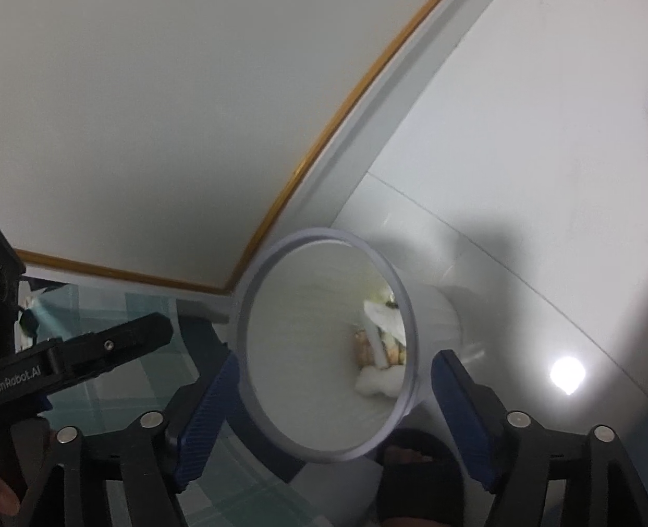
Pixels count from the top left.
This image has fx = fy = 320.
Prompt: Estimate the distance that separates the surface at [210, 492] and the surface at [117, 162]. Tell me briefly.
Response: About 33.7 centimetres.

Prompt: Which sits closer to the camera, the surface at [410, 262] or the surface at [94, 114], in this frame? Tell me briefly.
Response: The surface at [94, 114], I think.

Prompt: what's the real distance the surface at [410, 262] to the surface at [235, 491]
Tell me briefly.
Response: That's roughly 35.9 centimetres.

Prompt: Distance from camera to the surface at [235, 491]: does it exceed 50 centimetres? Return a boolean.
Response: False

Prompt: By how much does the camera's distance to the surface at [406, 60] exceed its distance to the surface at [210, 492]? Tell me briefly.
Response: Looks like 14.4 centimetres.

